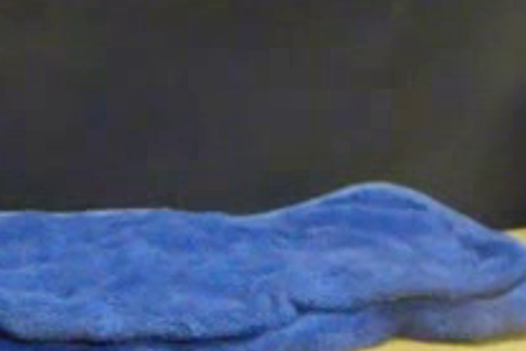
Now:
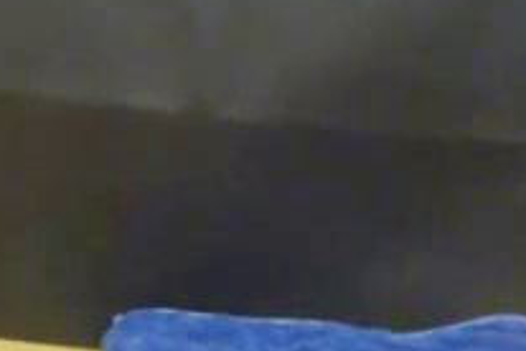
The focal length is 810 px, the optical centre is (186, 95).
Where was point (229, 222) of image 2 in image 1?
[20, 109]
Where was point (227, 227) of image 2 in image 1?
[19, 115]
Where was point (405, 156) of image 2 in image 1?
[214, 13]
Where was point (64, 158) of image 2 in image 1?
out of view
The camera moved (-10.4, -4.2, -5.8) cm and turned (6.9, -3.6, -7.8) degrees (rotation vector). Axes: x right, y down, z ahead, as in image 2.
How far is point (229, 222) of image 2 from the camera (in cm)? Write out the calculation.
In image 1: (20, 109)
Lens distortion: too large to triangulate
Depth by eye ≈ 54.8 cm
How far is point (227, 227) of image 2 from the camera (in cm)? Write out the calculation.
In image 1: (19, 115)
Lens distortion: too large to triangulate
Depth by eye ≈ 54.8 cm
